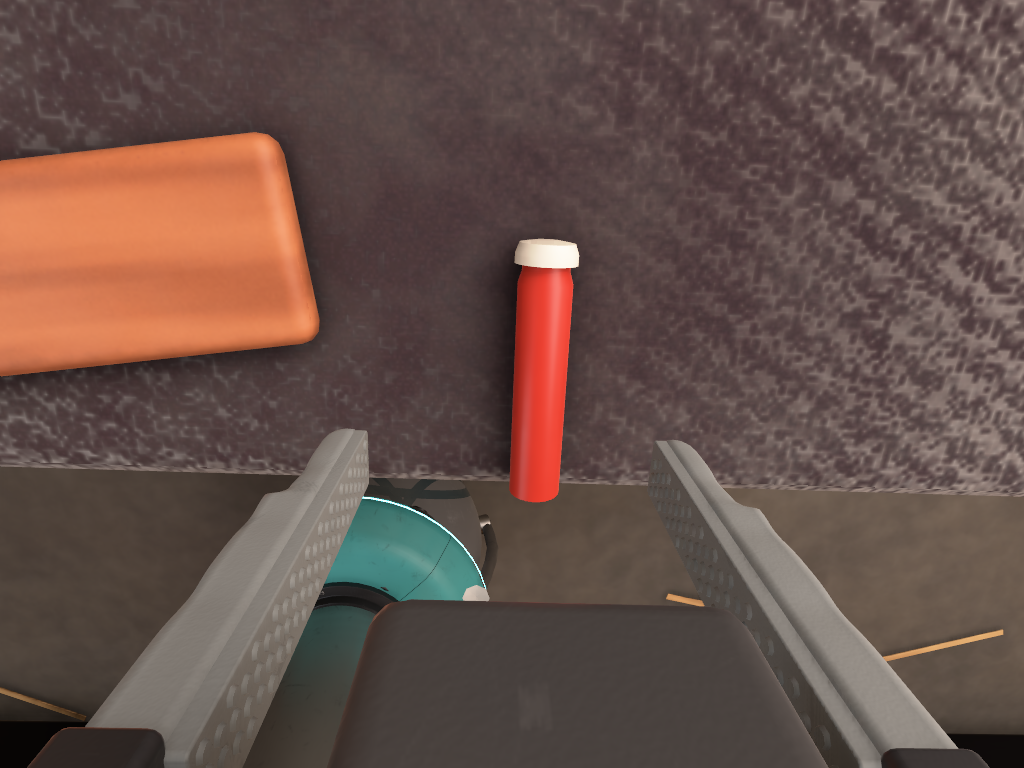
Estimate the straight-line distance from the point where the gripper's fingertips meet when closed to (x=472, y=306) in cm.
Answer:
9.6

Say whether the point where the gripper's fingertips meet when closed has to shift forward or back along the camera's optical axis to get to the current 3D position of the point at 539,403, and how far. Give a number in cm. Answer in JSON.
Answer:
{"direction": "forward", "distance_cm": 6.7}

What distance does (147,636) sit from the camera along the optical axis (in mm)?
1235

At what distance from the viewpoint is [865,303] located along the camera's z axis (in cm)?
24.8

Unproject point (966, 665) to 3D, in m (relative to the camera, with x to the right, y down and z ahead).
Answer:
(1.029, 0.637, 1.315)

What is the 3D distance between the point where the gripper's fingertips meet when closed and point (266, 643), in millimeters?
87

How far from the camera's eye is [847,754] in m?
0.07

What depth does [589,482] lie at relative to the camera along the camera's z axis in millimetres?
278

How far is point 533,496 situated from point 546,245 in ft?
0.34

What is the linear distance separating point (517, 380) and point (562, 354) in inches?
0.84

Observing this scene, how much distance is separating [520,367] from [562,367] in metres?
0.02

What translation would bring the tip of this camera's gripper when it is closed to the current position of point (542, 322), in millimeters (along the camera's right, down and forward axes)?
(12, -46, 56)

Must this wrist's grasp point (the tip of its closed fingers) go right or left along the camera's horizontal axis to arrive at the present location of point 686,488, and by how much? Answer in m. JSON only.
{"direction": "right", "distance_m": 0.042}

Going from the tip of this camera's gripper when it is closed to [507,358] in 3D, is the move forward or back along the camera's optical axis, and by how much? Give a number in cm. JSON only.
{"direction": "forward", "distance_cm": 8.4}

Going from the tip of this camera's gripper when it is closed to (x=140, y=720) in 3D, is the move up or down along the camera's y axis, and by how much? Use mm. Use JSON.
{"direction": "down", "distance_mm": 19}

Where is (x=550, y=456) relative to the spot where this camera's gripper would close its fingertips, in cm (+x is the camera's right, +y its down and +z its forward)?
(1.7, 0.8, 7.7)

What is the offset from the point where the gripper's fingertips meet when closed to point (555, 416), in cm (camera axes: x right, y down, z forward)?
(1.8, -0.9, 7.1)

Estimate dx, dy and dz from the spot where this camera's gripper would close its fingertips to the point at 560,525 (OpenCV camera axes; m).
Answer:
(0.098, 0.264, 1.007)

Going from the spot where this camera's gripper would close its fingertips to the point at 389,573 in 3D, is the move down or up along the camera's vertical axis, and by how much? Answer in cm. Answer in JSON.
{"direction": "down", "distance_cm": 21.7}

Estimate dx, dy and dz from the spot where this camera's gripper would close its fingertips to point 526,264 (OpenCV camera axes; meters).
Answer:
(0.006, -0.067, 0.051)
